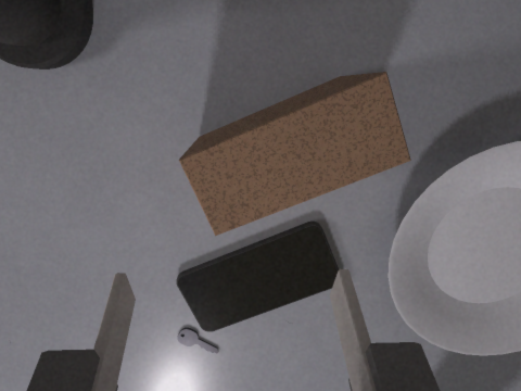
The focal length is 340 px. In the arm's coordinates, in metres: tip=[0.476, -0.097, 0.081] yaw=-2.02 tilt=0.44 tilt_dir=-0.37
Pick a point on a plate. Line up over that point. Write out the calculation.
Plate: pixel (497, 250)
Where the gripper would land: (238, 197)
Error right in the image ≈ 0.240 m
Error up in the image ≈ -0.082 m
Image right, in the arm's axes = (cos(yaw), sin(yaw)) = (cos(-2.02), sin(-2.02)) = (-0.434, -0.901)
Image up, in the arm's axes = (-sin(yaw), cos(yaw)) = (0.901, -0.434)
Move = error right · image right + error up · image up = 0.240 · (-0.434, -0.901) + (-0.082) · (0.901, -0.434) = (-0.178, -0.181) m
New position = tip + move = (0.476, -0.097) + (-0.178, -0.181) = (0.298, -0.278) m
Length of the move = √((-0.178)² + (-0.181)²) = 0.254 m
Already lined up (within 0.02 m)? 0.254 ≥ 0.02, so no
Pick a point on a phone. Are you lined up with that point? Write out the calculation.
Phone: pixel (259, 277)
Where the gripper would land: (238, 197)
Error right in the image ≈ 0.019 m
Error up in the image ≈ -0.110 m
Image right, in the arm's axes = (cos(yaw), sin(yaw)) = (cos(-2.02), sin(-2.02)) = (-0.434, -0.901)
Image up, in the arm's axes = (-sin(yaw), cos(yaw)) = (0.901, -0.434)
Move = error right · image right + error up · image up = 0.019 · (-0.434, -0.901) + (-0.110) · (0.901, -0.434) = (-0.107, 0.031) m
New position = tip + move = (0.476, -0.097) + (-0.107, 0.031) = (0.369, -0.066) m
Length of the move = √((-0.107)² + 0.031²) = 0.111 m
Lined up (within 0.02 m)? 0.111 ≥ 0.02, so no
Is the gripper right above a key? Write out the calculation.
Key: pixel (194, 339)
Where the gripper would land: (238, 197)
Error right in the image ≈ -0.048 m
Error up in the image ≈ -0.186 m
Image right, in the arm's axes = (cos(yaw), sin(yaw)) = (cos(-2.02), sin(-2.02)) = (-0.434, -0.901)
Image up, in the arm's axes = (-sin(yaw), cos(yaw)) = (0.901, -0.434)
Move = error right · image right + error up · image up = -0.048 · (-0.434, -0.901) + (-0.186) · (0.901, -0.434) = (-0.147, 0.124) m
New position = tip + move = (0.476, -0.097) + (-0.147, 0.124) = (0.329, 0.027) m
Length of the move = √((-0.147)² + 0.124²) = 0.192 m
Lined up (within 0.02 m)? 0.192 ≥ 0.02, so no
